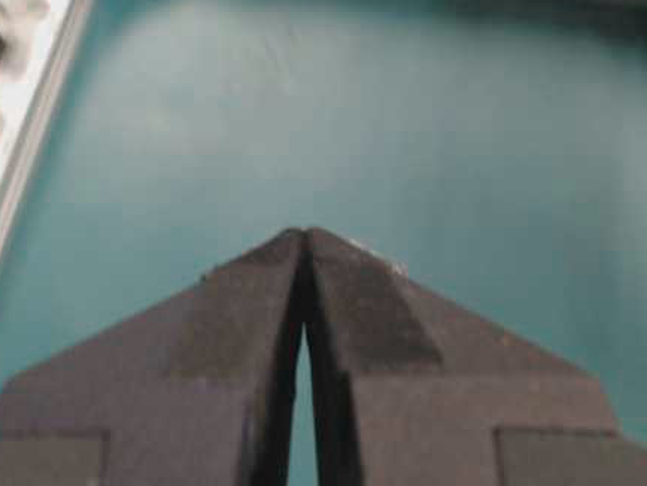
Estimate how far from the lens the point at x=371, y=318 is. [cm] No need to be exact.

10 cm

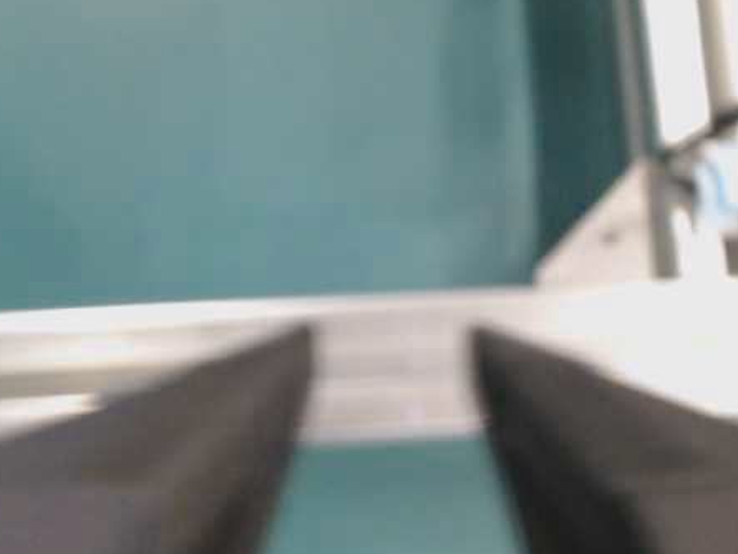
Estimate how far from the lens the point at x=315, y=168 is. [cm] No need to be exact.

26 cm

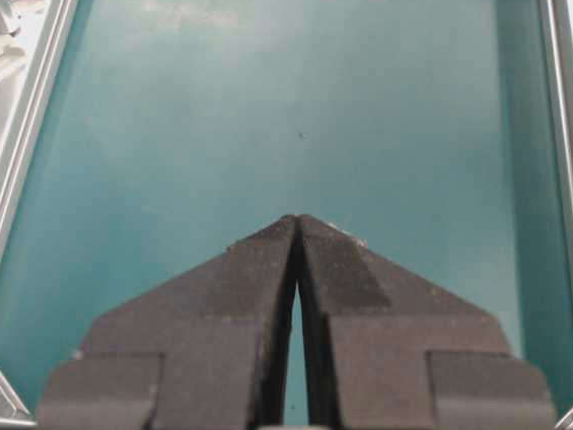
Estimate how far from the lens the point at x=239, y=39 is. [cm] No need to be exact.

32 cm

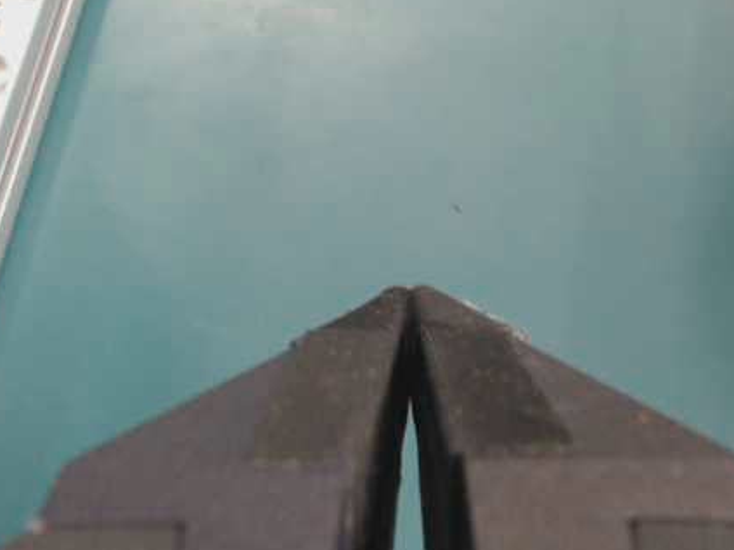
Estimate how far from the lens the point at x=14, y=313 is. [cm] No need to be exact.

28 cm

